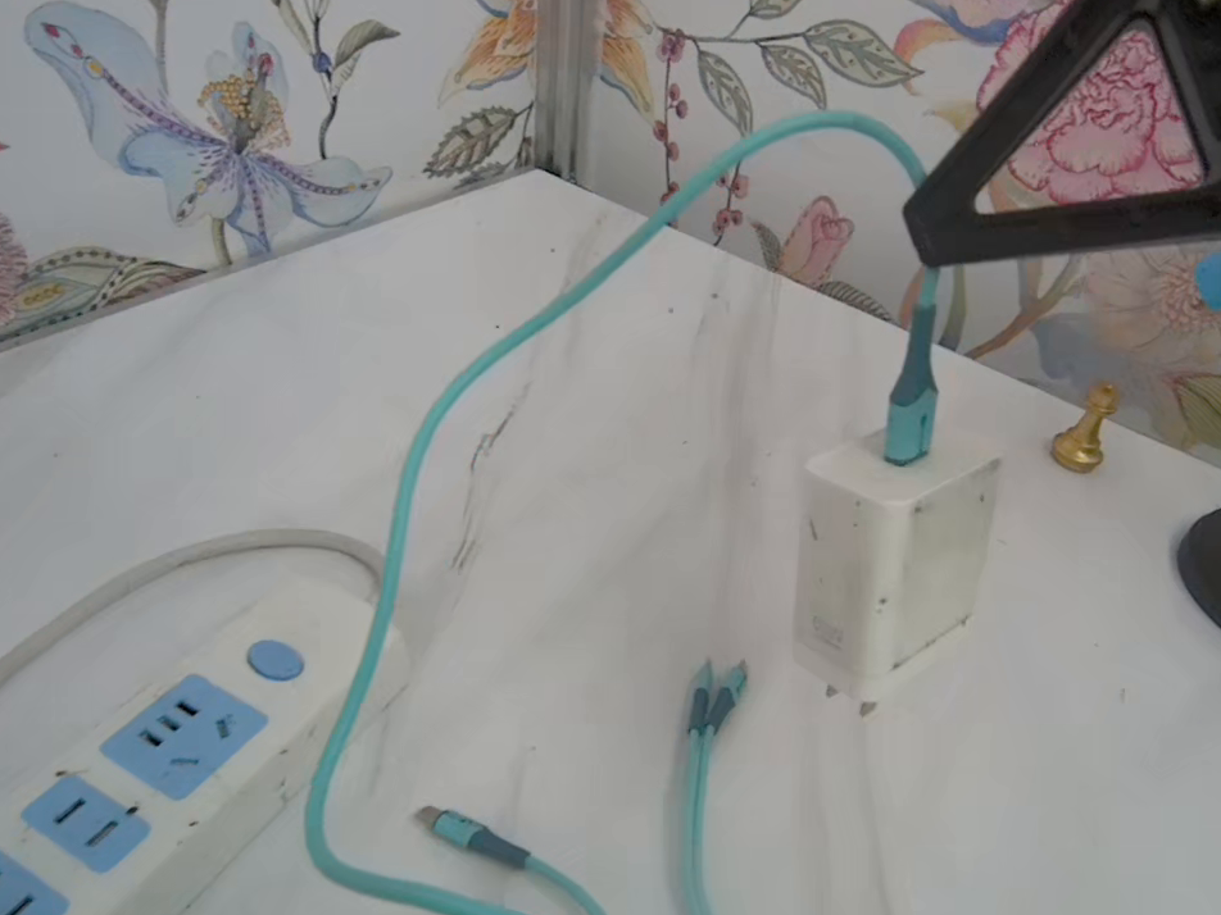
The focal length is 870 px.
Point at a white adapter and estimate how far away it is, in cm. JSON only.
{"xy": [893, 546], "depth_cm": 20.5}
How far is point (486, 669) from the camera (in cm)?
33.4
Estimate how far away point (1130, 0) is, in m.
0.16
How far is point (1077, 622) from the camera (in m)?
0.41
